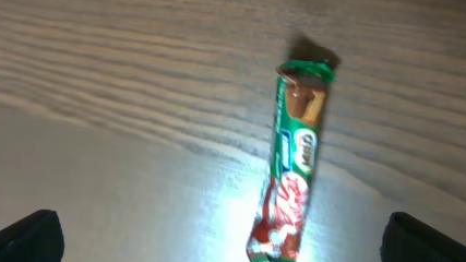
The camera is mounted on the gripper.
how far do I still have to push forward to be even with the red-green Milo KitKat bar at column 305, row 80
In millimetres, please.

125 mm

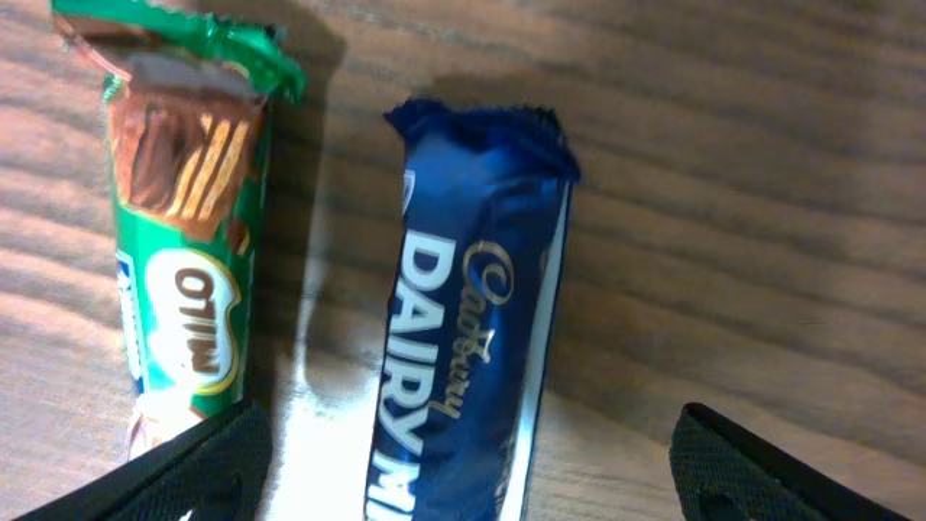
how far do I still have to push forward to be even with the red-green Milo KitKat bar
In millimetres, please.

14 mm

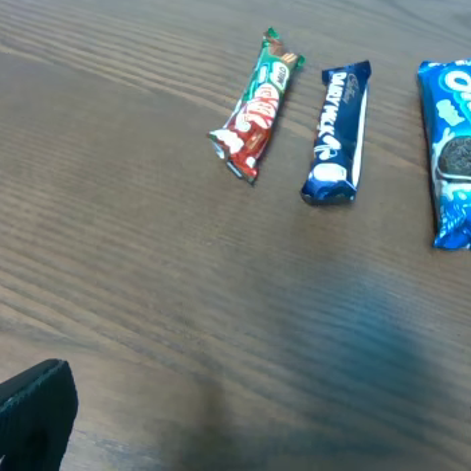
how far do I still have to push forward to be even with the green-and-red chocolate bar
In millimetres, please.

191 mm

